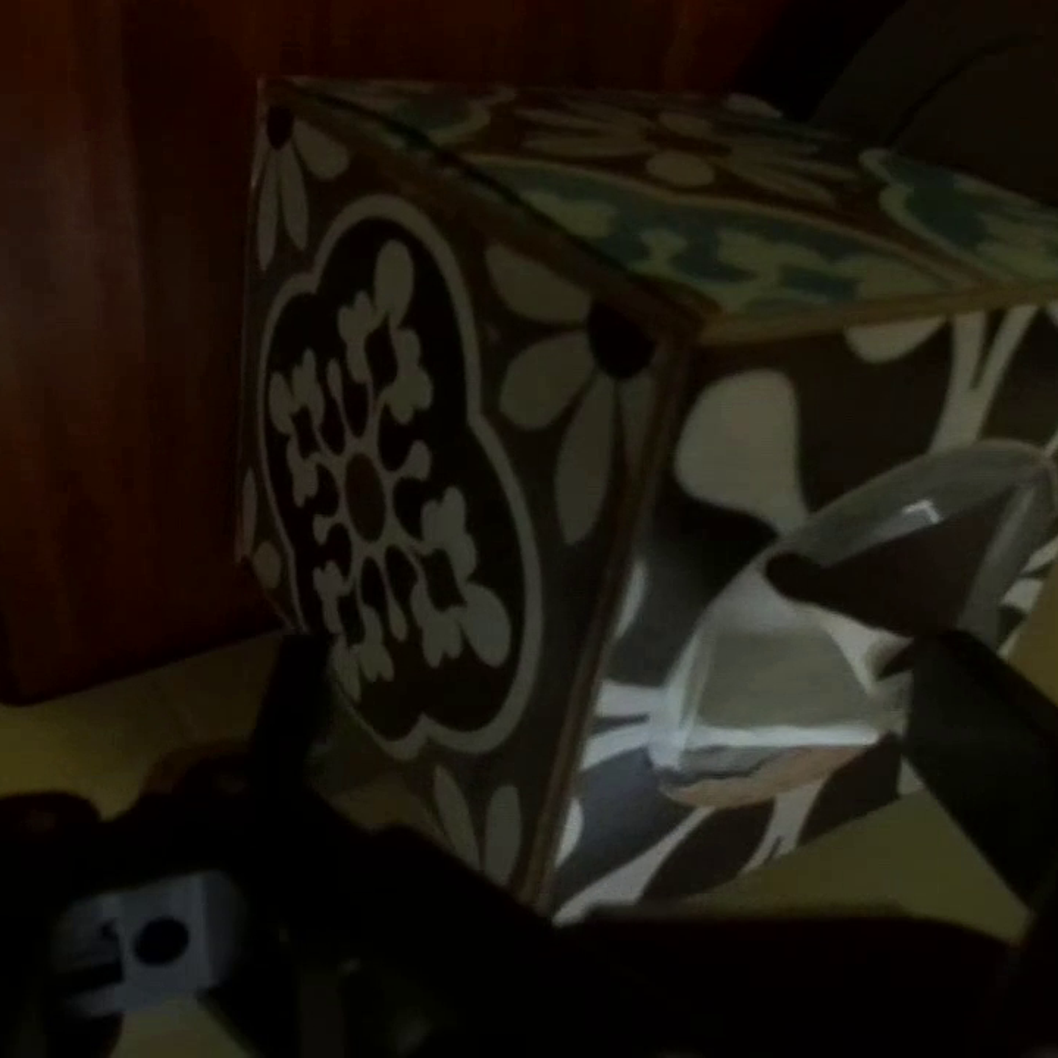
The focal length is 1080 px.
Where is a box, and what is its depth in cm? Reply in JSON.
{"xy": [697, 372], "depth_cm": 12.3}
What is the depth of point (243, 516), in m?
0.25
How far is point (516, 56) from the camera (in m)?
0.23
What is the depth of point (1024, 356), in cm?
15.3
